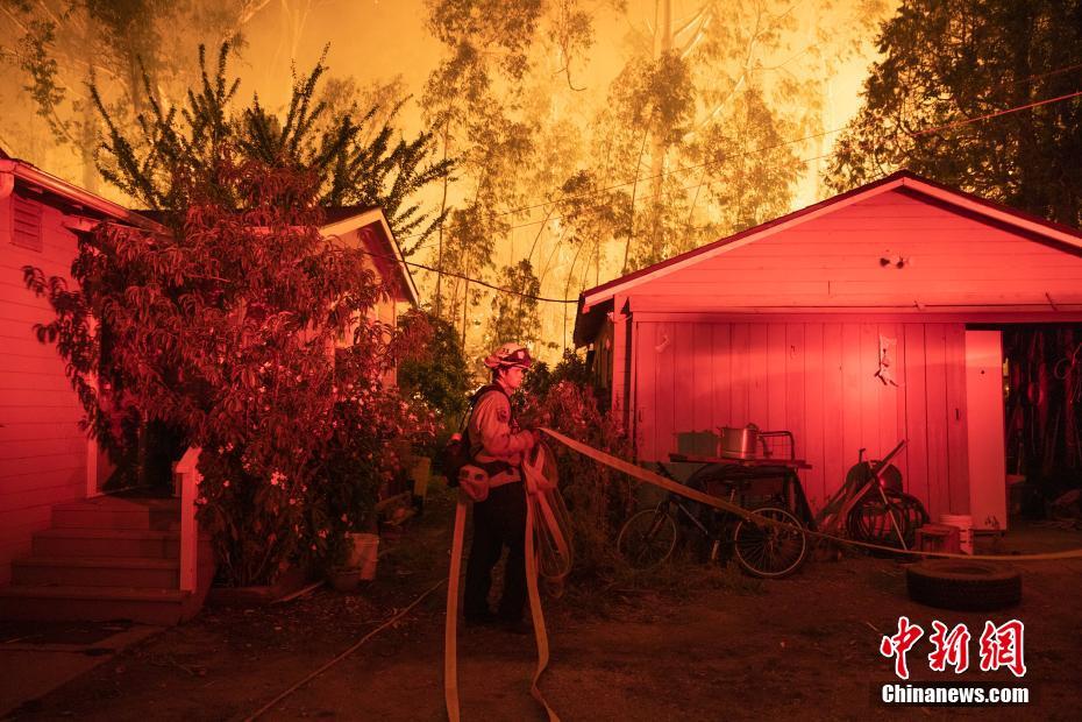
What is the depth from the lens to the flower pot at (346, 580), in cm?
813.7
